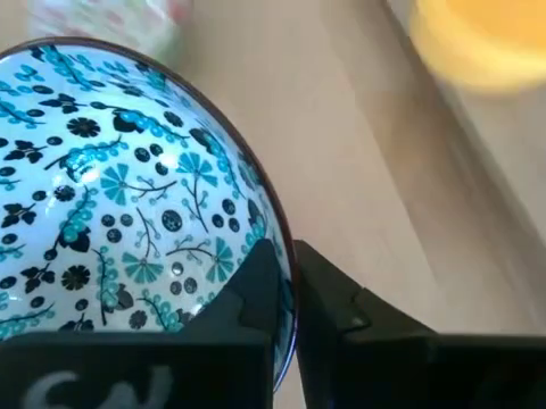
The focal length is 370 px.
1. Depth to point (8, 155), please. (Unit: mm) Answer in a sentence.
It's roughly 143 mm from the lens.
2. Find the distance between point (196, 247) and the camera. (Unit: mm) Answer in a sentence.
It's about 151 mm away.
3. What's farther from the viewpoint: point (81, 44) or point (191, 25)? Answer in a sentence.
Point (191, 25) is deeper.
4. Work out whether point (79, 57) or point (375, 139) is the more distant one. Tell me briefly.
Point (375, 139), by depth.
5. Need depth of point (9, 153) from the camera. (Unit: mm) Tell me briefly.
Roughly 143 mm.
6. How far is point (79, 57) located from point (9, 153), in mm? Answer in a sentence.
It comes to 59 mm.
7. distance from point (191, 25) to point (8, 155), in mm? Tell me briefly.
Best guess: 232 mm.
